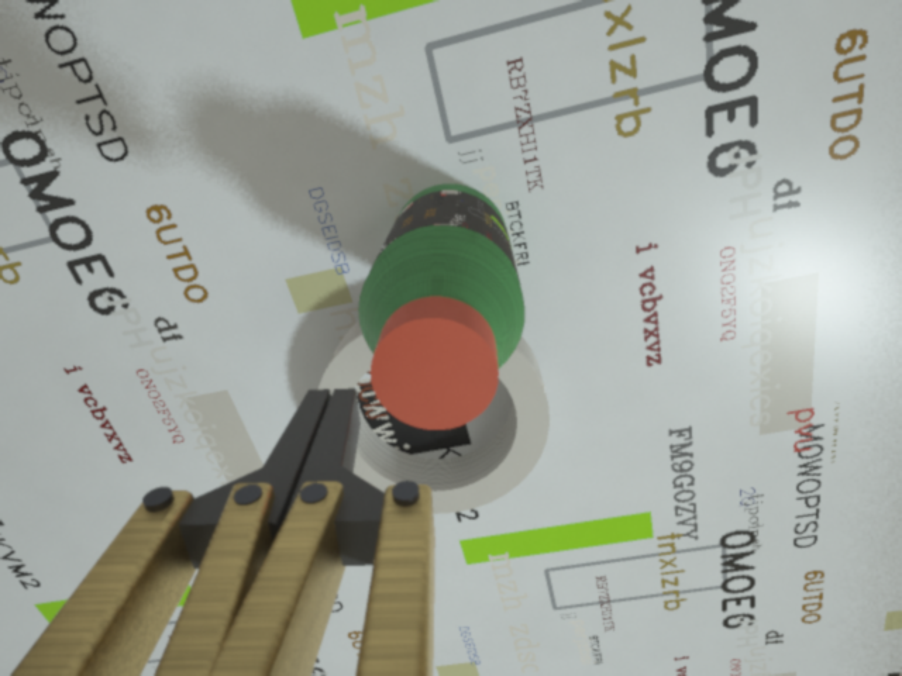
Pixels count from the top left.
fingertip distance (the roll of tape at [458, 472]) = 15.2 cm.
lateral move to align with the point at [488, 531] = 4.7 cm to the right.
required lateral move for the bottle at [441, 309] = Right.
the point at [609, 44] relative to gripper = 8.3 cm to the right / 7.9 cm up / 11.7 cm forward.
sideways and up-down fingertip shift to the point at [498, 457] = 4.8 cm to the right / 9.3 cm down.
